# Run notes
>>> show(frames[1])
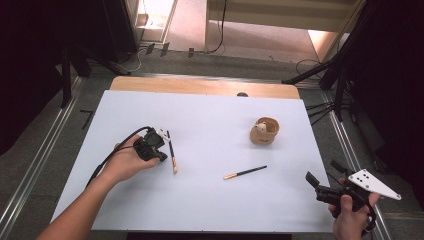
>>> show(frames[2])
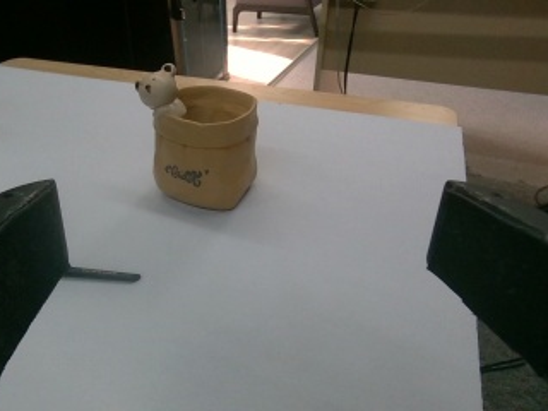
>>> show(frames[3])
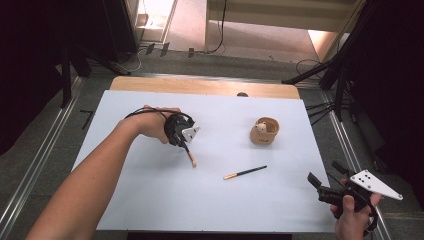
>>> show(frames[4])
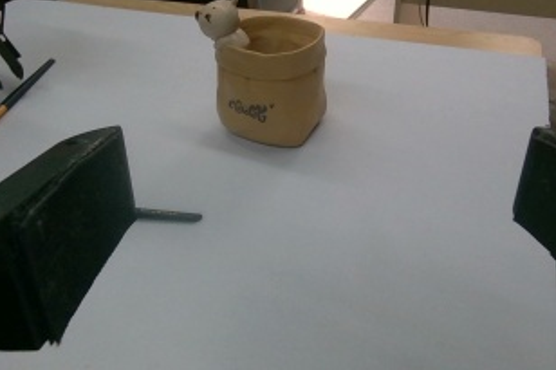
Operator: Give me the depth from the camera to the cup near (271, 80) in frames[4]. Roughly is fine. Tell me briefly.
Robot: Somewhere near 26 centimeters.
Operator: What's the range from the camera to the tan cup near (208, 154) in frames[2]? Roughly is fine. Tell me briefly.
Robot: Estimated at 27 centimeters.
